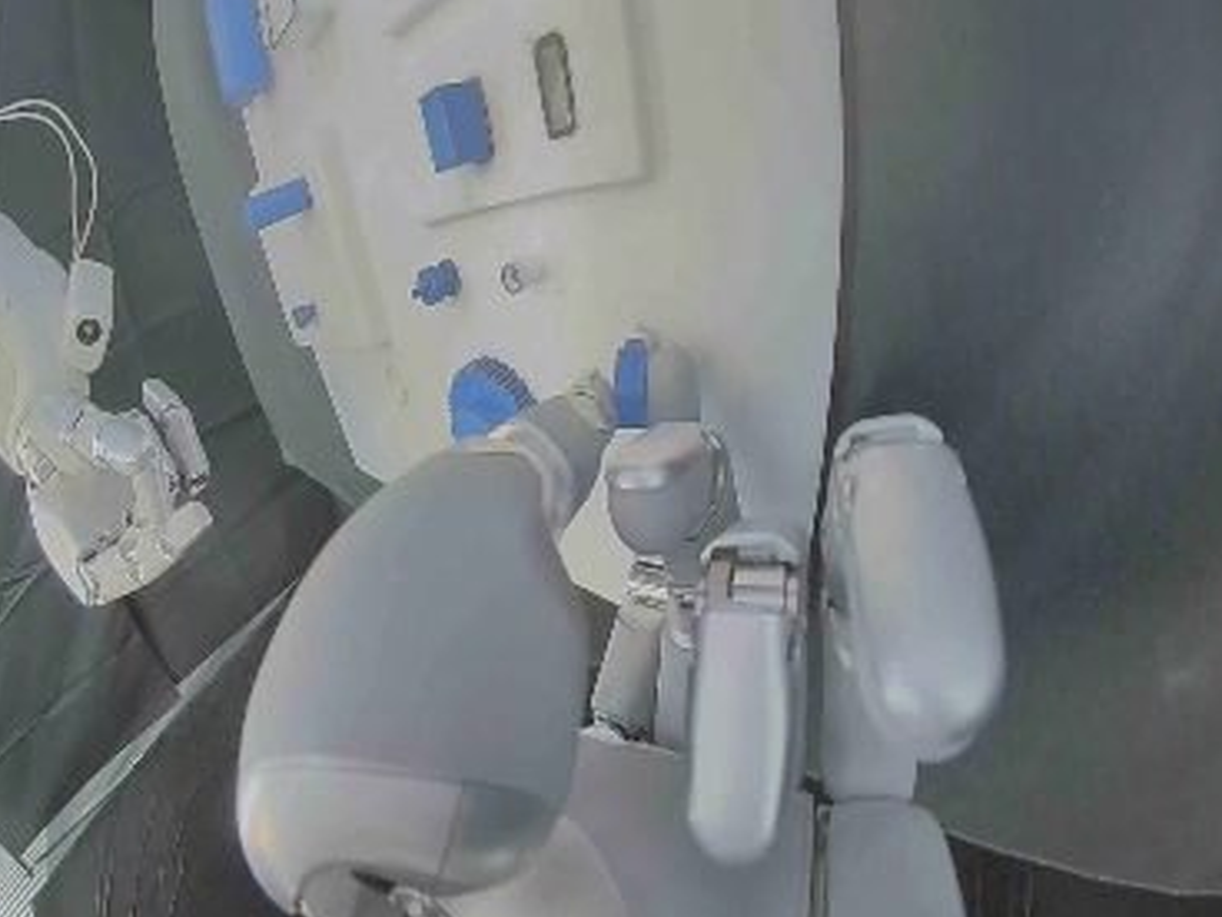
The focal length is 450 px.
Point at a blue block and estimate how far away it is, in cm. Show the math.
Pixel: (453, 117)
Endpoints: (448, 84), (464, 165)
Size in pixels = sqrt((464 - 448)**2 + (165 - 84)**2) = 83 px
Actual size ~ 2.3 cm
Distance = focal length * actual size / size in pixels = 450 * 2.3 / 83 = 12.5 cm
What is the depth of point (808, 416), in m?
0.124
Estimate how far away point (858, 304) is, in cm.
10.5
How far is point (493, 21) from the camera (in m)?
0.112
